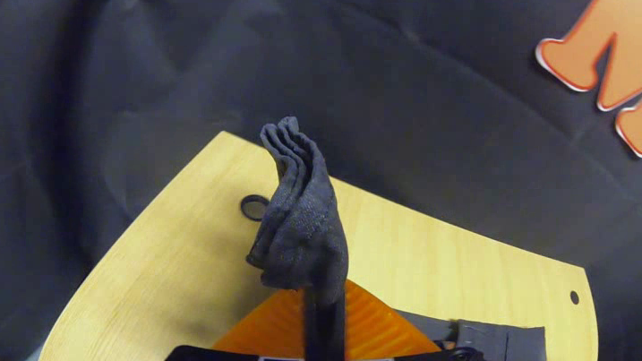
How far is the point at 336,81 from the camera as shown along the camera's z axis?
472 mm

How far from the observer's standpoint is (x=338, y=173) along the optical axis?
625 millimetres

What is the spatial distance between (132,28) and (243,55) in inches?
10.99

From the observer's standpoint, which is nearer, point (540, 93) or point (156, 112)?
point (540, 93)

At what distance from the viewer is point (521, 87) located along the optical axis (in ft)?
1.16

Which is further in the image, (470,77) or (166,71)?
(166,71)

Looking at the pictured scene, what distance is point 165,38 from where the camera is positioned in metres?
0.46

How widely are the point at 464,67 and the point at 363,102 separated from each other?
0.19m

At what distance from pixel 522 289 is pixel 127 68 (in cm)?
107.3

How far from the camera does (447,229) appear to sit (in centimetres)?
60.2

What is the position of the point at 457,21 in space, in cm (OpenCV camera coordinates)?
(20.1, -26.3, 32.6)

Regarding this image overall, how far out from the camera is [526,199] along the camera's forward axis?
19.63 inches

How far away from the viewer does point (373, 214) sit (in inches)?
22.70

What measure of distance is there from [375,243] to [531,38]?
48.5 cm

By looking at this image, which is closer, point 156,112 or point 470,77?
point 470,77

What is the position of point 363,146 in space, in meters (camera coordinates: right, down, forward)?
(0.084, -0.075, 0.550)

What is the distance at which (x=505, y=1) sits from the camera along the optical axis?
0.891 ft

